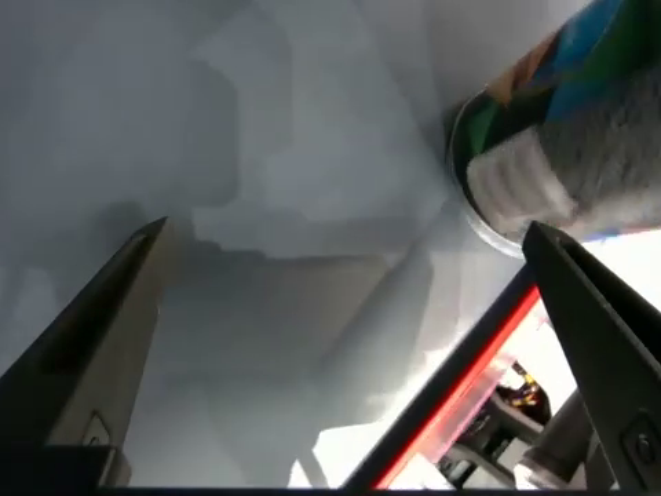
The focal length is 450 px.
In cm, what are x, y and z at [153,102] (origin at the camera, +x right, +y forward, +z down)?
(-5.9, 14.9, -4.8)

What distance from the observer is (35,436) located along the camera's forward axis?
6.4 cm

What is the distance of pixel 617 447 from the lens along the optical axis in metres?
0.089

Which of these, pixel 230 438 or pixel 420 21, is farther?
pixel 420 21

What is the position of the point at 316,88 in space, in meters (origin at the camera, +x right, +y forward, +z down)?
(-0.005, 0.160, -0.056)

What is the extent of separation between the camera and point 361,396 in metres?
0.149

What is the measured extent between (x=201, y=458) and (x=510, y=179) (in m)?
0.126

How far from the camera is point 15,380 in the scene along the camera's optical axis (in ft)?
0.237

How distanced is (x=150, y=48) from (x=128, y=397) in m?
0.116

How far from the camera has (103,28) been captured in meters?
0.149

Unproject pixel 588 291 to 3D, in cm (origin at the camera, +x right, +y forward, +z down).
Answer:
(5.6, 9.9, 1.0)

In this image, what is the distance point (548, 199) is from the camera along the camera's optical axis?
0.125 metres

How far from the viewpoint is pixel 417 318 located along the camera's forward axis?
0.510ft

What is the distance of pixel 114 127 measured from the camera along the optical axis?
0.477 ft

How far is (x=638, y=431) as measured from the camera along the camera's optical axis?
0.083 meters

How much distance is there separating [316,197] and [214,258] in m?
0.040

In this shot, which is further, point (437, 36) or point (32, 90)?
point (437, 36)

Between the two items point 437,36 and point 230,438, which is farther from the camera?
point 437,36

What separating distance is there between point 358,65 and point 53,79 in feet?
0.338

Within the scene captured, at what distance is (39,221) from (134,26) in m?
0.072

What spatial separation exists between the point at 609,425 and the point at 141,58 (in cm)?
16.7
